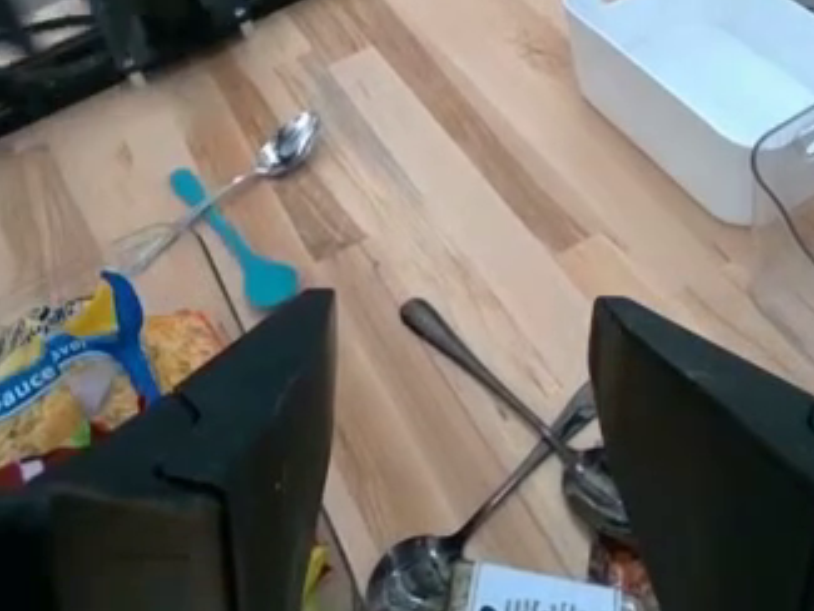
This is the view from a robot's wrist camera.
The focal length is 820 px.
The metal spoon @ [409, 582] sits 0.326 meters from the gripper's fingertips.
